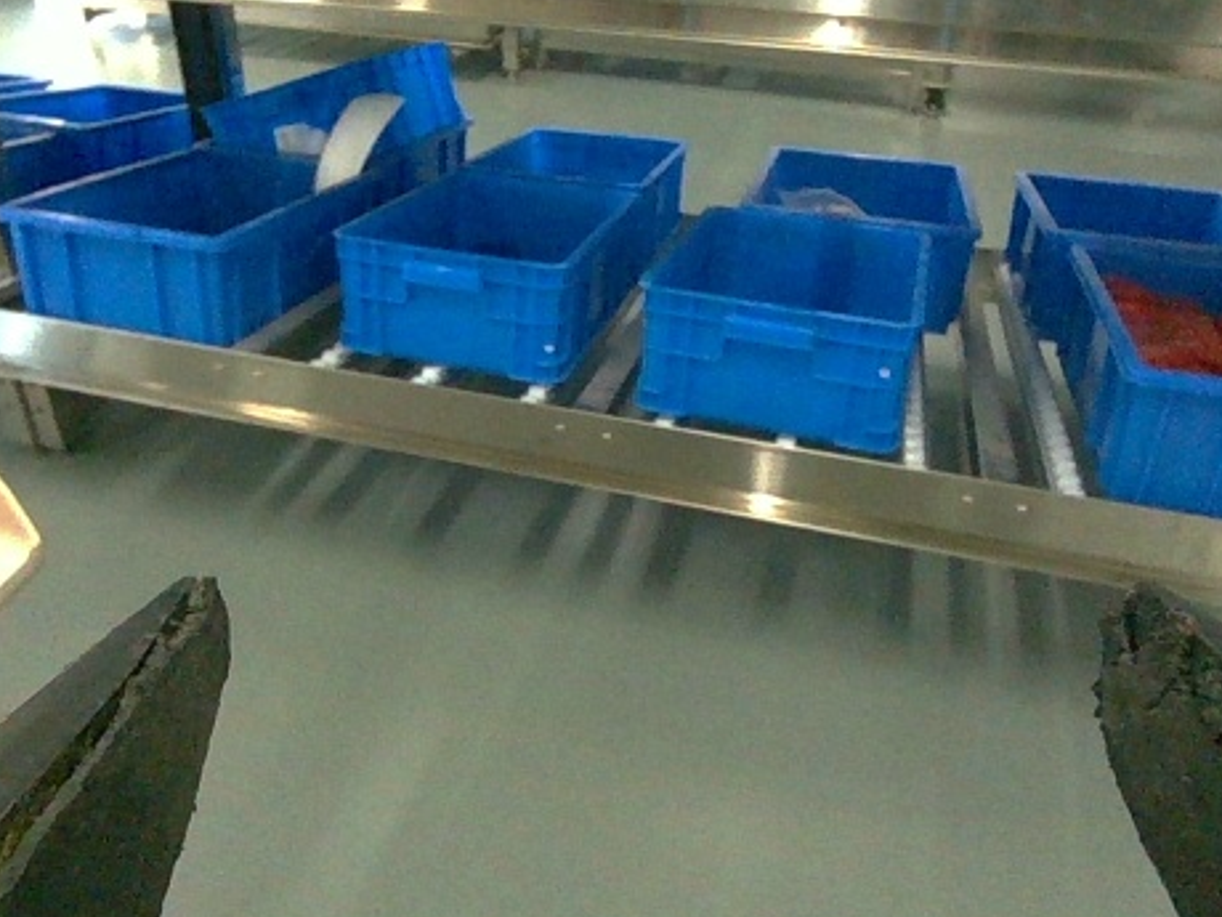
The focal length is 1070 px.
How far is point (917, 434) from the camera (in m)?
1.28
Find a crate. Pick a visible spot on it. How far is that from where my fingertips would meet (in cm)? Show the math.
Where the fingertips would meet: pixel (651, 616), depth ≈ 10.1 cm
Crate: pixel (782, 317), depth ≈ 119.8 cm
Forward = object depth − fingertip depth = 119.8 − 10.1 = 109.7 cm
Right of the fingertips ≈ 24.4 cm
Down from the fingertips ≈ -8.7 cm
Straight-line distance = √(forward² + right² + down²) = √(109.7² + 24.4² + (-8.7)²) = 112.7 cm
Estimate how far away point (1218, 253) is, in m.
1.45
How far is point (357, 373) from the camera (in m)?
1.32
